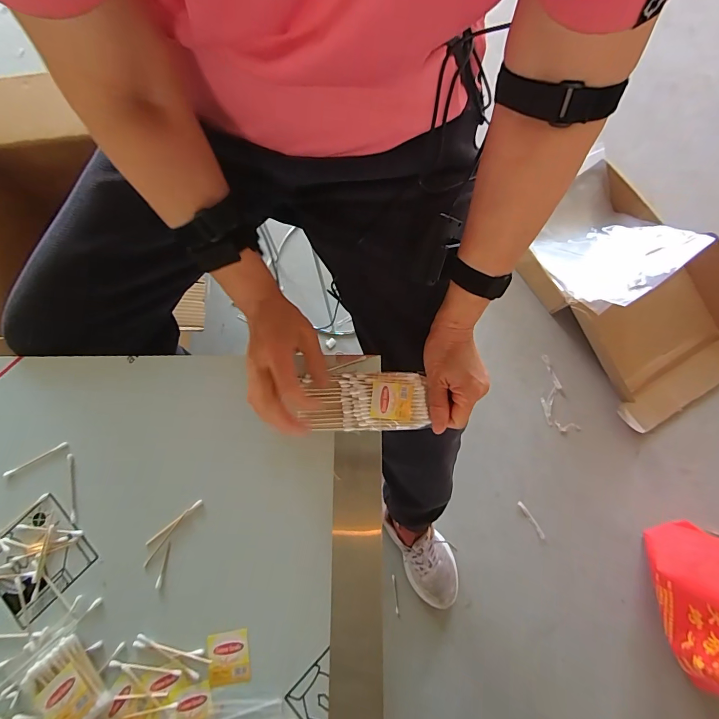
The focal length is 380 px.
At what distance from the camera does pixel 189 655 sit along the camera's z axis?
0.369 m

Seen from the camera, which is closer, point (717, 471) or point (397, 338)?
point (397, 338)

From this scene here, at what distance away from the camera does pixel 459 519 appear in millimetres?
842

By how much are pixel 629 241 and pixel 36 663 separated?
3.993 feet

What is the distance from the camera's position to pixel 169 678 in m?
0.363

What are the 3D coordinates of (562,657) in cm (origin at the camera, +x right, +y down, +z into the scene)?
(39.8, 58.2, 74.4)

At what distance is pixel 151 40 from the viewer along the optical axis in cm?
26.6

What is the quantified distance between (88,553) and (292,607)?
219 millimetres

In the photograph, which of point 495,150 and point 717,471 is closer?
point 495,150

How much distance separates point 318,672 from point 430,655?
1.695 ft

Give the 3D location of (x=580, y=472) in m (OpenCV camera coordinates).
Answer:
(0.478, 0.245, 0.824)

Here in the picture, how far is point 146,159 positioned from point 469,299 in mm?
308

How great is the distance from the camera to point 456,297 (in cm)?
38.3

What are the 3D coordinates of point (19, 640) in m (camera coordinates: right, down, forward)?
(-0.330, 0.273, 0.370)

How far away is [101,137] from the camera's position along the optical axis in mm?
296

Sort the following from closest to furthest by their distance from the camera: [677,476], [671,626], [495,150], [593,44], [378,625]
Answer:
[593,44] < [495,150] < [378,625] < [671,626] < [677,476]

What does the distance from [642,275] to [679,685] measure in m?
0.811

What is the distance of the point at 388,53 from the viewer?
0.275 m

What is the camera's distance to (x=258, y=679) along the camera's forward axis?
0.363 metres

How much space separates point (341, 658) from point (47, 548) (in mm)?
318

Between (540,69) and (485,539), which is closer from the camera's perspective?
(540,69)

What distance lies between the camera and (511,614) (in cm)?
76.6

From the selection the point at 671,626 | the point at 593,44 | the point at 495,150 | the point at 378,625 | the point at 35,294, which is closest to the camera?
the point at 593,44
